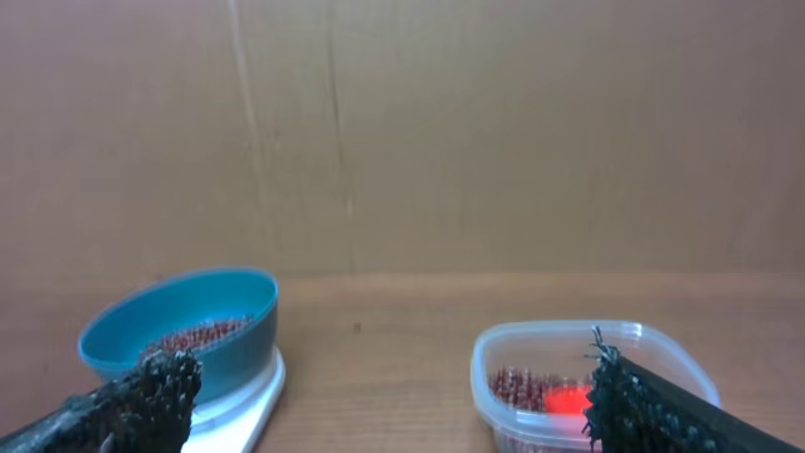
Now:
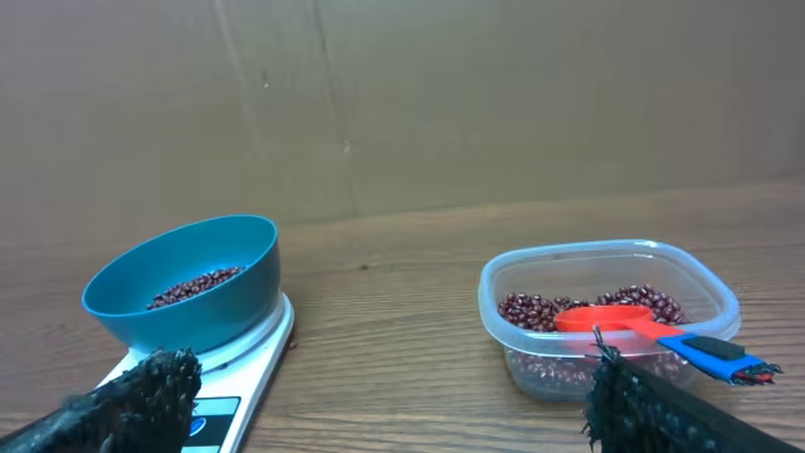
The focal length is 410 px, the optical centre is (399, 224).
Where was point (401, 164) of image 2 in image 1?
[401, 226]
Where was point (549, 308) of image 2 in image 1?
[538, 384]
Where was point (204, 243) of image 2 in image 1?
[203, 293]
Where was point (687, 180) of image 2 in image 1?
[673, 260]
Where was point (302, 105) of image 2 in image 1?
[310, 163]
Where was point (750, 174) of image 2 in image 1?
[732, 258]
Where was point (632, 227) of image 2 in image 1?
[620, 303]
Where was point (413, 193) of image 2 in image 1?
[410, 254]
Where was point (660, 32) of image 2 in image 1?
[647, 123]
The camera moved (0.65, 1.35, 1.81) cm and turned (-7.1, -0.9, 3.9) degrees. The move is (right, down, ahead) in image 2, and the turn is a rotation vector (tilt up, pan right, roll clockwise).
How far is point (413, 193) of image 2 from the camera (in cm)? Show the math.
Match in image 1: (410, 254)
Lens distortion: small
Corrected for the turn = (410, 254) rotated by (7.1, 0.9, -3.9) degrees = (417, 202)
Parallax in y = 202 - 193 = 9 px, too small to triangulate
Depth by eye ≈ 63.0 cm
